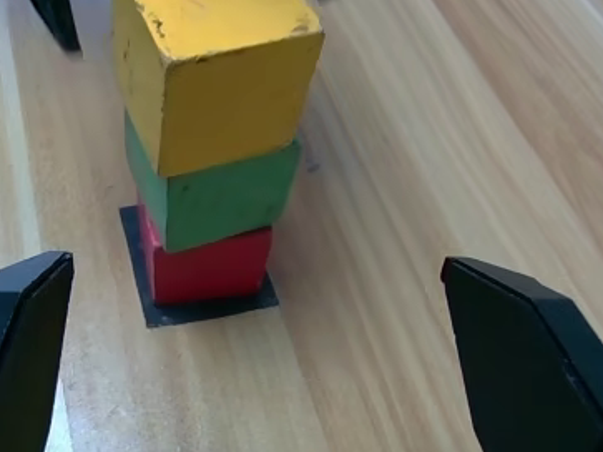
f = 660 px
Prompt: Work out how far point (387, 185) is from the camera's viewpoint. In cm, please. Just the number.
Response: 28.3

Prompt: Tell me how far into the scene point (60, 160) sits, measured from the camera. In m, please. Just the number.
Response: 0.258

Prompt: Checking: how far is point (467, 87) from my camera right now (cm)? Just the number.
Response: 32.7

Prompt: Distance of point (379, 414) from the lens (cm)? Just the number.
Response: 22.5

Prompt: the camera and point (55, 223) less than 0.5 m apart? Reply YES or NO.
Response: YES

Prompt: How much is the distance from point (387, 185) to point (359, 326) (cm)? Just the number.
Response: 6.9

